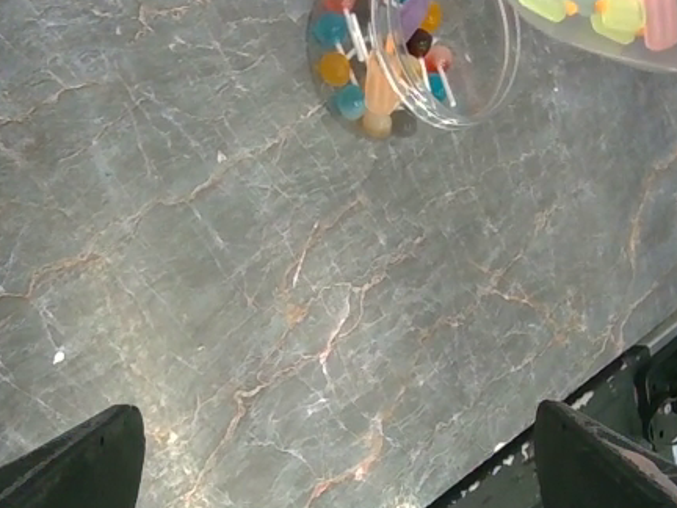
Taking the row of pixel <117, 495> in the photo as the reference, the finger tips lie above it.
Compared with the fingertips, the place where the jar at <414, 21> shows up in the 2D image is higher.
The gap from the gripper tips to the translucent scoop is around 24.1 centimeters.
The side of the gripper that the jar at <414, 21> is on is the right.
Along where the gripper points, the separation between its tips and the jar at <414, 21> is 23.8 centimeters.
